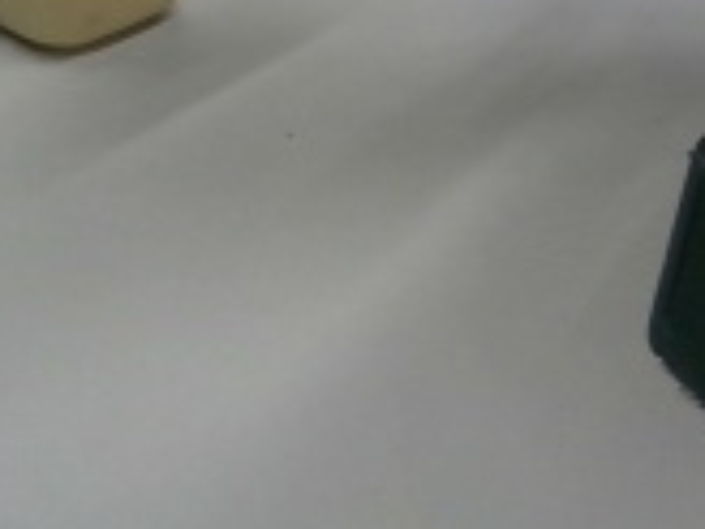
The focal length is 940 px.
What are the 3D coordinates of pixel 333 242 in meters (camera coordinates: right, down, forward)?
(-0.007, -0.007, 0.282)

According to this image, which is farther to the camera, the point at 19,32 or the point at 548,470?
the point at 19,32

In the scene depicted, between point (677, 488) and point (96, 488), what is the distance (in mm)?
132

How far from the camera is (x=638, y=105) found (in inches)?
15.31

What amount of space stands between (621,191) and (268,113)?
12.0 centimetres

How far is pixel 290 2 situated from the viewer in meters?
0.41

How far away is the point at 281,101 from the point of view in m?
0.34

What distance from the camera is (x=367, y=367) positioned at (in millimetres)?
245

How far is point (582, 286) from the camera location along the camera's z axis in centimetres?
29.2

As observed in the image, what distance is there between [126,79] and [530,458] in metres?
0.19

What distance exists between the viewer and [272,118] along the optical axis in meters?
0.33

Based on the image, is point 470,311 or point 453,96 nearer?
point 470,311

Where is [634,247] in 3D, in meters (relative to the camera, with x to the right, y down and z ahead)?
(0.083, -0.006, 0.313)

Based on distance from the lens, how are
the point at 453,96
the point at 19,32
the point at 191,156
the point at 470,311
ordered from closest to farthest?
the point at 470,311
the point at 191,156
the point at 19,32
the point at 453,96

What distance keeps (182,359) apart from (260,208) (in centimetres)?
7.1

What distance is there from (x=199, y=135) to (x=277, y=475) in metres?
0.14

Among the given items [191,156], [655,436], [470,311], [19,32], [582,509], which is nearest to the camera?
[582,509]

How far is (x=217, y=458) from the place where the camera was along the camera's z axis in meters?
0.21

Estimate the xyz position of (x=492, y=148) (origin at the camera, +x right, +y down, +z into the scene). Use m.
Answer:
(0.046, -0.041, 0.343)

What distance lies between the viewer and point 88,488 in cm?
19.6

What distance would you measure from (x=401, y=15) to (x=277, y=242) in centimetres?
18.2

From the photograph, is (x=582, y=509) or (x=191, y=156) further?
(x=191, y=156)

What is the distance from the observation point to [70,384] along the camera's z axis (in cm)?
21.7
